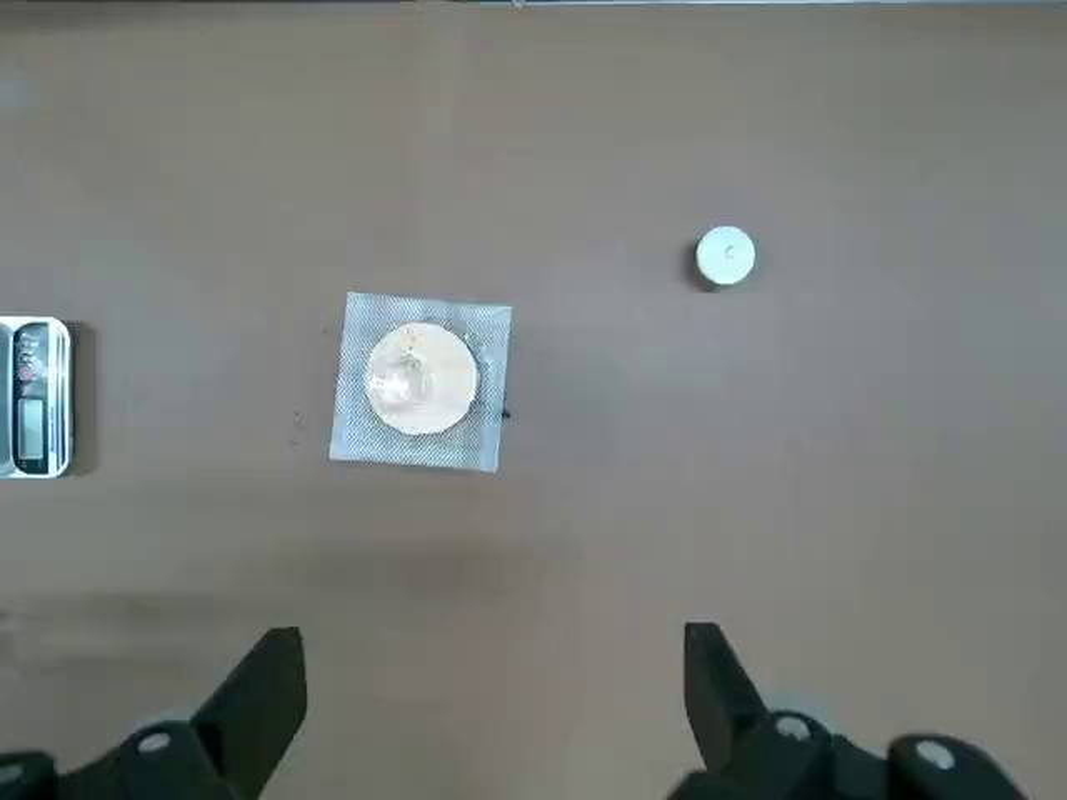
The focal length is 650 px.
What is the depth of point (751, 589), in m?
0.617
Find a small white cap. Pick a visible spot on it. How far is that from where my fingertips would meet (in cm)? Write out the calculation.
Where the fingertips would meet: pixel (500, 629), depth ≈ 15.6 cm
Small white cap: pixel (727, 249), depth ≈ 58.2 cm
Ahead = object depth - fingertip depth = 58.2 - 15.6 = 42.6 cm
Right of the fingertips ≈ 18.2 cm
Down from the fingertips ≈ -19.4 cm
Distance = √(ahead² + right² + down²) = √(42.6² + 18.2² + (-19.4)²) = 50.2 cm
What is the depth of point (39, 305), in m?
0.613
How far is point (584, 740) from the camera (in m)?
0.617
